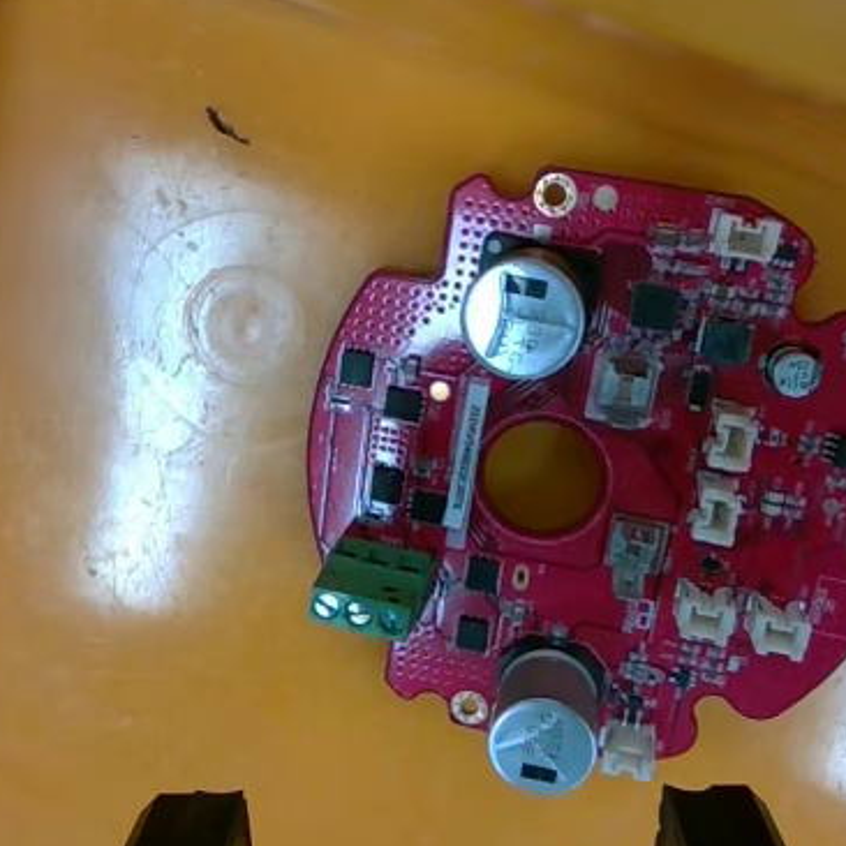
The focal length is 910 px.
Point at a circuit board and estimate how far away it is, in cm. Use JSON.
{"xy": [750, 500], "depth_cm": 13.3}
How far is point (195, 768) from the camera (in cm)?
16.4
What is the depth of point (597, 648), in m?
0.14
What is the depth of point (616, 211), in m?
0.13
